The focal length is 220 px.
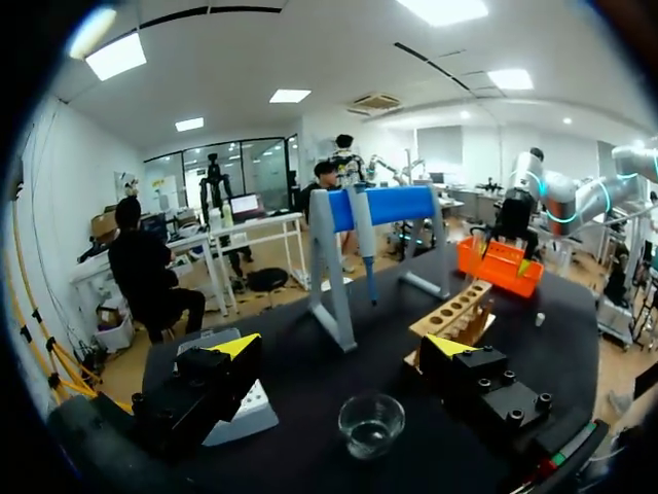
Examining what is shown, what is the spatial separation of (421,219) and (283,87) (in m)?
3.521

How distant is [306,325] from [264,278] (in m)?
1.223

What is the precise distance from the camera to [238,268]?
1385 millimetres

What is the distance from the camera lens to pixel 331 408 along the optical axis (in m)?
0.260

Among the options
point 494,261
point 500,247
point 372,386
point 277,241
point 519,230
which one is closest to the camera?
point 372,386

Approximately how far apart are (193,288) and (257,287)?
53.28 inches

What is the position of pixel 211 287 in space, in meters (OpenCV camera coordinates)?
(-1.381, 0.323, 2.049)

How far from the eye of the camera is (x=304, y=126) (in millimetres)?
4232

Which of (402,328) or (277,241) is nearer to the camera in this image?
(402,328)

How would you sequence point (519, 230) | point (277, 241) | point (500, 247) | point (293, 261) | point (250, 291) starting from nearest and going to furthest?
point (519, 230) < point (500, 247) < point (250, 291) < point (293, 261) < point (277, 241)

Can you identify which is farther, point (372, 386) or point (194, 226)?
point (194, 226)

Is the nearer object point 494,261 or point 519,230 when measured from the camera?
point 519,230

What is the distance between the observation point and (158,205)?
3.522m

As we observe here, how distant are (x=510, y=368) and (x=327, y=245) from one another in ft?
1.295

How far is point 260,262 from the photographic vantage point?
2.918 m

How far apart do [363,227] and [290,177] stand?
19.470 ft

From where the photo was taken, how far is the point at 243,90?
2373mm

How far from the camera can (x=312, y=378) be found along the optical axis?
0.315 metres

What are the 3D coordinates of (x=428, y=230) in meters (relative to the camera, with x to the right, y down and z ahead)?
(1.180, -0.368, 2.732)

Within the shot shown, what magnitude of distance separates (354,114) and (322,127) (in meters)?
0.858

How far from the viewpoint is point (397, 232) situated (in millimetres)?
3276

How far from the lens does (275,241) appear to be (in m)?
3.826

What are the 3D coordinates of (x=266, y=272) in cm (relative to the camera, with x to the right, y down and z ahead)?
(-57.4, 11.5, 165.6)
